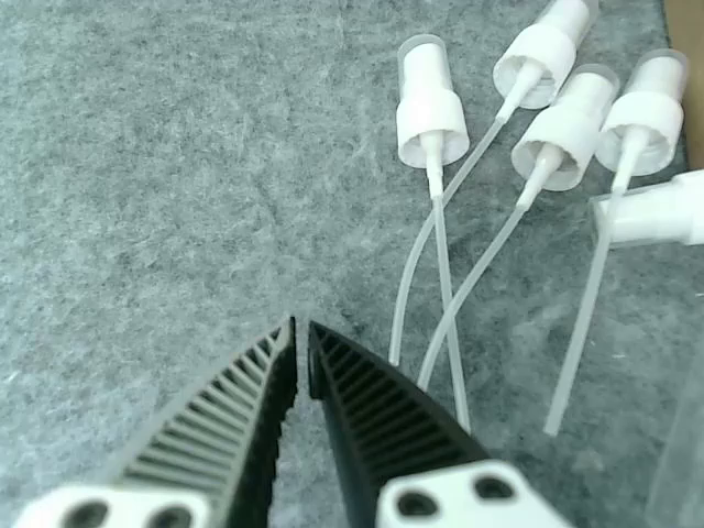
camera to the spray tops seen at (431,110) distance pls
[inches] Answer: 6.5in
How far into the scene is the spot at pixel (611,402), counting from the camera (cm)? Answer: 15.2cm
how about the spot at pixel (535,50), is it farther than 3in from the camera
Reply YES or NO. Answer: YES
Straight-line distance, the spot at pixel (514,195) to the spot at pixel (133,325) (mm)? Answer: 136mm
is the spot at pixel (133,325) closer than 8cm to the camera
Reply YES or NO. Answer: NO
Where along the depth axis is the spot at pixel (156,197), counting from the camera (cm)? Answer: 17.5cm
